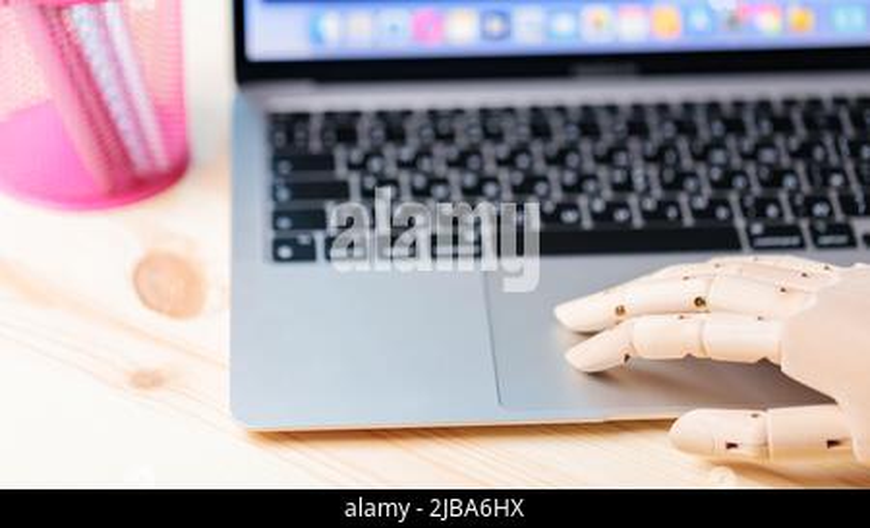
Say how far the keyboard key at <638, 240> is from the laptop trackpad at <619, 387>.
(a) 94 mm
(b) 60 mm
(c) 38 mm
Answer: (a)
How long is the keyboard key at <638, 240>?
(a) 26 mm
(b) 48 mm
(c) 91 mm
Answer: (c)
